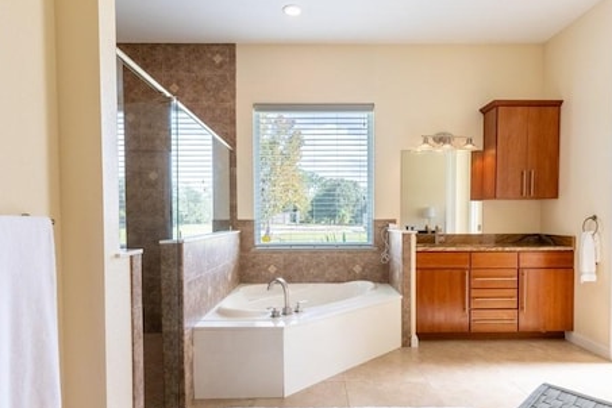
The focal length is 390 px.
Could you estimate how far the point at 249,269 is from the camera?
4019mm

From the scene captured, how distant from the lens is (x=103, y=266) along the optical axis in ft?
4.77

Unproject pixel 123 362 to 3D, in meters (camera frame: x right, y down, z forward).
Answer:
(-0.74, 0.65, 1.59)

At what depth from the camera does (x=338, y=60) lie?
13.5 feet

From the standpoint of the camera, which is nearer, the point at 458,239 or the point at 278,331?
the point at 278,331

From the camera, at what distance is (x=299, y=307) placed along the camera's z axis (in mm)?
3066

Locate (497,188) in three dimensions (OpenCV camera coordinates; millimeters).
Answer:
(1880, -144, 3839)

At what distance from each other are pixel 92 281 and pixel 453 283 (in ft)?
10.2

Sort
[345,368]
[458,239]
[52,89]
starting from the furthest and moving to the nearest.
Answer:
[458,239], [345,368], [52,89]

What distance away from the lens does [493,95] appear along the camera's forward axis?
4114mm

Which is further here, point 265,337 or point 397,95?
point 397,95

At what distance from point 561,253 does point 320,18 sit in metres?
3.05

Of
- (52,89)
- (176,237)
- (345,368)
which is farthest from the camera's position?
(345,368)

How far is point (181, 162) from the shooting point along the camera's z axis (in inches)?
103

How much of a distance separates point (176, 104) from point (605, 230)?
342 cm

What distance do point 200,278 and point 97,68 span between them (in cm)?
155

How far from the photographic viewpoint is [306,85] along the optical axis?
411 cm

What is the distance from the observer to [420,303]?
11.9 ft

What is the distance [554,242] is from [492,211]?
641mm

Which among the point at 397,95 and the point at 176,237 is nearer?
the point at 176,237

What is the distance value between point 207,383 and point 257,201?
6.49 feet

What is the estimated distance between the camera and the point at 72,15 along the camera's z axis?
4.88ft

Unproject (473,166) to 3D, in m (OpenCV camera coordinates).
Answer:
(1.74, -0.38, 4.09)
